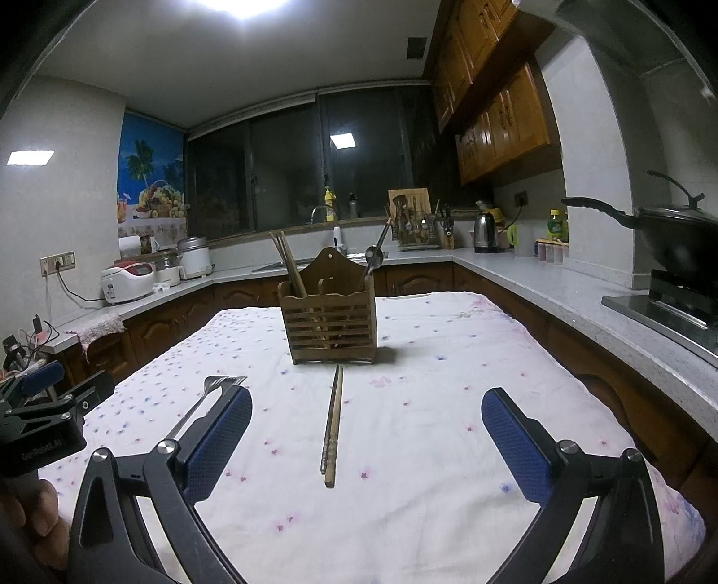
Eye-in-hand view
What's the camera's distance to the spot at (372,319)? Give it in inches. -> roughly 16.7 inches
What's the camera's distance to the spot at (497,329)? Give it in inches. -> roughly 19.6 inches
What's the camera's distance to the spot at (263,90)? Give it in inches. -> roughly 63.5 inches
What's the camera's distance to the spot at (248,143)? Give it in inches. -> roughly 76.6 inches
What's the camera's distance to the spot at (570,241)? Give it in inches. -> roughly 30.1 inches
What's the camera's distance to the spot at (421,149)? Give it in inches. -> roughly 74.2 inches
